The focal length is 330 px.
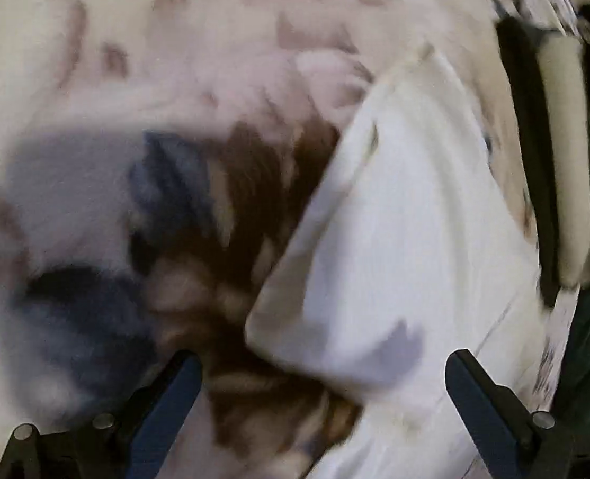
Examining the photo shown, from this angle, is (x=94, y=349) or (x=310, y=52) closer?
(x=94, y=349)

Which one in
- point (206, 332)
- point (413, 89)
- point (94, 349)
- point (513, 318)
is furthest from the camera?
point (513, 318)

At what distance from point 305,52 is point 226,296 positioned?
3.38 inches

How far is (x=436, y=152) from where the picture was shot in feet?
0.473

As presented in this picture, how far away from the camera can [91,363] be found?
0.071 meters

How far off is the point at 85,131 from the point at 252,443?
0.113 m

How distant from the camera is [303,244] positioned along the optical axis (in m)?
0.106

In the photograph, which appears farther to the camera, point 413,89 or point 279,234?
point 413,89

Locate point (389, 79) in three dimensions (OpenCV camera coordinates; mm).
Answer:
(39, -70, 125)

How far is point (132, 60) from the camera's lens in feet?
0.230

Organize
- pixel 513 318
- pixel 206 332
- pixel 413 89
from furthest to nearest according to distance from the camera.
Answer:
pixel 513 318 → pixel 413 89 → pixel 206 332

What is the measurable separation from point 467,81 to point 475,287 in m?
0.132

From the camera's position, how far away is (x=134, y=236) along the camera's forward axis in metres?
0.079

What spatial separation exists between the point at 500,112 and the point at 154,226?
0.240m

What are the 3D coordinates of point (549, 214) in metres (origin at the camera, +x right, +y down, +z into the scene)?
(0.248, -0.029, 0.248)

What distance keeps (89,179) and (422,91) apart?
0.143m

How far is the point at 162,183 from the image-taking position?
82 millimetres

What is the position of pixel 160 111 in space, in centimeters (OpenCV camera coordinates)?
(-3.7, -3.5, 7.9)

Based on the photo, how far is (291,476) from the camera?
0.366 ft

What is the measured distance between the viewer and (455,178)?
0.507 feet

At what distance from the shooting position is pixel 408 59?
131 mm

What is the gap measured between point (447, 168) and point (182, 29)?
13.6 centimetres
